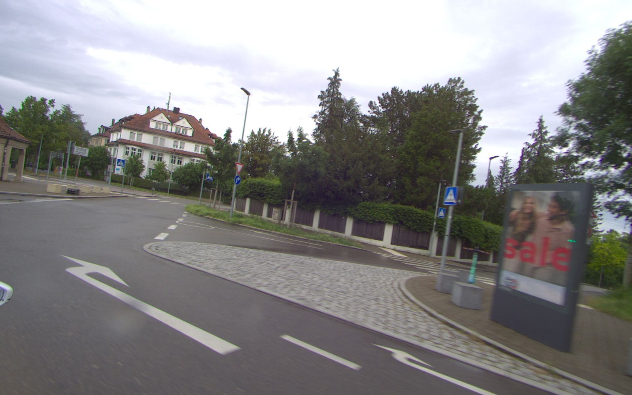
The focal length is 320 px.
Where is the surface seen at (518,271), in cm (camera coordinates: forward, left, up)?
(576, -357, -111)

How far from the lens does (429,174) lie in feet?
72.8

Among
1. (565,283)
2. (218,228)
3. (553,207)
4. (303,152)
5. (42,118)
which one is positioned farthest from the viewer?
(42,118)

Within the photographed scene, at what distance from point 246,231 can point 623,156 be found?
676 inches

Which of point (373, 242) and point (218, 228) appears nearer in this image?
point (218, 228)

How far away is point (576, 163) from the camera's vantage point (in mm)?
14415

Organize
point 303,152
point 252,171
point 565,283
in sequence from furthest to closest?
point 252,171
point 303,152
point 565,283

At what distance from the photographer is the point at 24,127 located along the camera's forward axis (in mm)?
38231

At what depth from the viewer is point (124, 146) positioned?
64.6 meters

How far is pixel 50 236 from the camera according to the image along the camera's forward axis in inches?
310

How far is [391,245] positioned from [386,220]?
1.72 m

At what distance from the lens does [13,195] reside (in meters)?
15.3

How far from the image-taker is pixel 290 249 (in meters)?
13.3

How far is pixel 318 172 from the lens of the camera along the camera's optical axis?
19.6 metres

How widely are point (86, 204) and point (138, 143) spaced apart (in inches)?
2175

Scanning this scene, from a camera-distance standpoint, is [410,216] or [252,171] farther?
[252,171]

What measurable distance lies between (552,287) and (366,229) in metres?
17.2

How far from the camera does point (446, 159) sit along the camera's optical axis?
23.9 meters

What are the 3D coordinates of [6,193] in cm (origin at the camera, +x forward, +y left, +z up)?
(1512, 1447, 56)

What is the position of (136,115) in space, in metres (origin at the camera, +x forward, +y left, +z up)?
(68.63, 38.28, 18.53)

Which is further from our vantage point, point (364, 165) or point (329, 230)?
point (329, 230)

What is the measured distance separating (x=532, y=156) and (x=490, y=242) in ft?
77.9

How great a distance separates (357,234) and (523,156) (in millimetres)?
25267
